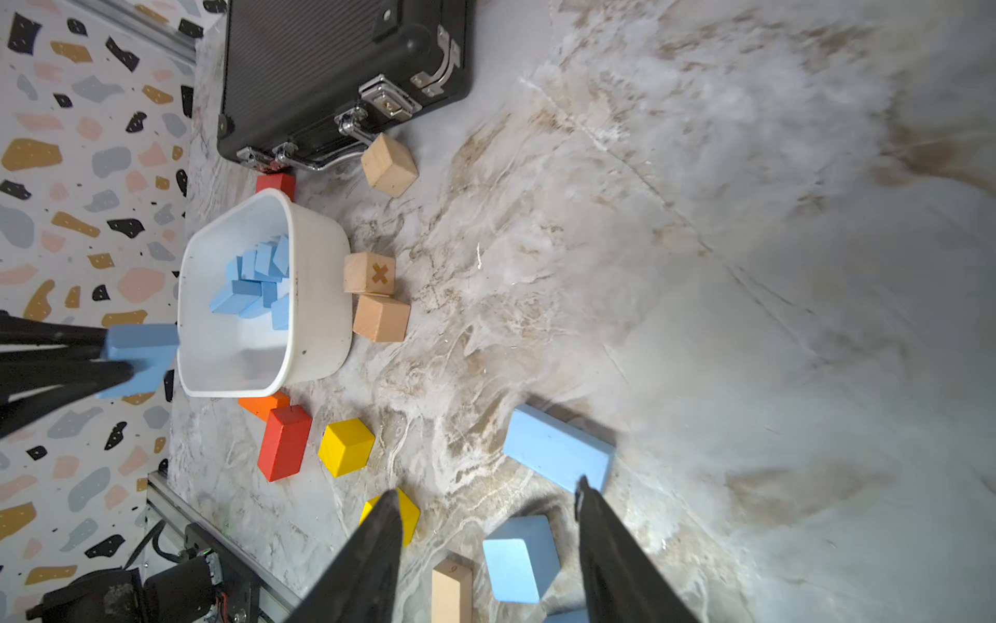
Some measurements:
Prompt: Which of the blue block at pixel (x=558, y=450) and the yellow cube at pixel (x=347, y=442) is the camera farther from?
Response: The yellow cube

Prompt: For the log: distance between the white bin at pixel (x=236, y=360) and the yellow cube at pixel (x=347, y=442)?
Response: About 25.1 cm

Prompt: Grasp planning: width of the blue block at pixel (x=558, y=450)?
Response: About 3.1 cm

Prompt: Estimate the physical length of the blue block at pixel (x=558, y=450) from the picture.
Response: About 6.0 cm

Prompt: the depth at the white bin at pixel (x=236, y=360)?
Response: About 43.2 cm

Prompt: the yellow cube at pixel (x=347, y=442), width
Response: About 4.7 cm

